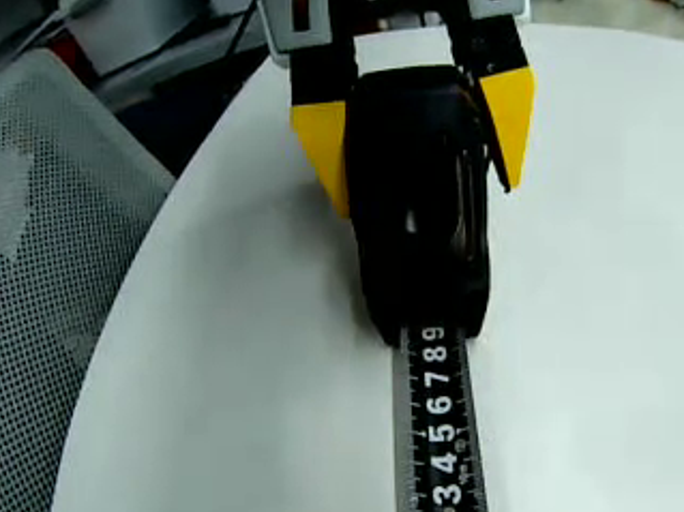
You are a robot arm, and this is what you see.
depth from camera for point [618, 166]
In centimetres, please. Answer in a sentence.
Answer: It's 22.4 cm away.
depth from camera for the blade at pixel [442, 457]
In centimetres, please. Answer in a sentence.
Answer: It's 12.0 cm away.
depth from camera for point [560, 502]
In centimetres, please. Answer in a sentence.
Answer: It's 11.2 cm away.
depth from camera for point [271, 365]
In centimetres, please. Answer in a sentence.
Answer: It's 17.9 cm away.
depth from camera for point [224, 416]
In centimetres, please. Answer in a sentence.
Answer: It's 16.6 cm away.
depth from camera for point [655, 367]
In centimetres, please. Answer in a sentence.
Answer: It's 13.4 cm away.
